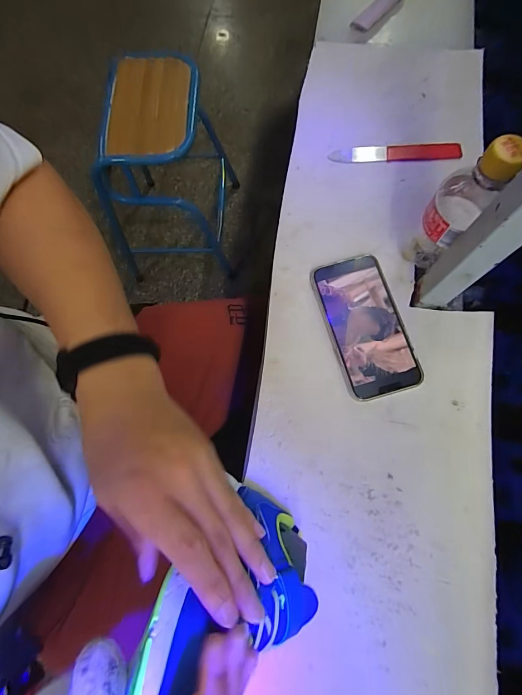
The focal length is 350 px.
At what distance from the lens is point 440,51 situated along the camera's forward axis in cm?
50.3

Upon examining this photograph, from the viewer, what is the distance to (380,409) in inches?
15.04

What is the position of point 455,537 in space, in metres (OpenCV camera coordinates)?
(0.192, 0.188, 0.348)

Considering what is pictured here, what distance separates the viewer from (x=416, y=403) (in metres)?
0.380

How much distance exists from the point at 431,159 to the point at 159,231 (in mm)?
1018

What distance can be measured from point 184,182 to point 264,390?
118.1cm

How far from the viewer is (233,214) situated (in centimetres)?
127.9

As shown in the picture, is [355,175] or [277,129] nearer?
[355,175]

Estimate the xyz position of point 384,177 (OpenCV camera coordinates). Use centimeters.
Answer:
(16.1, -22.1, 45.7)

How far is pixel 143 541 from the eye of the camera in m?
0.244

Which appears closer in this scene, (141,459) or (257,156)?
(141,459)

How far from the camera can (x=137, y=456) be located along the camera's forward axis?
0.224 meters

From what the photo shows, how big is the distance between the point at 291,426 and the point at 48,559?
0.286 metres

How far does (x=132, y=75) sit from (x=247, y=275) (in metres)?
0.611

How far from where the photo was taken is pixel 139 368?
0.275 m

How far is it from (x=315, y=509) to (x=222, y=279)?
38.52 inches

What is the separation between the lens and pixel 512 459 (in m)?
0.442

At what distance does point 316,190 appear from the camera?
45.2cm

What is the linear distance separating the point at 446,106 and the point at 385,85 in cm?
9.0

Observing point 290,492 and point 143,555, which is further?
point 290,492

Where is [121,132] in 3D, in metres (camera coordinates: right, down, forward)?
(-0.379, -0.584, 0.956)

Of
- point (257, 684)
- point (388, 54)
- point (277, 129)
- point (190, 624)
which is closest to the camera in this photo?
point (190, 624)

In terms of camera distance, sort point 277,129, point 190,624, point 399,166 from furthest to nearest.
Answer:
point 277,129
point 399,166
point 190,624
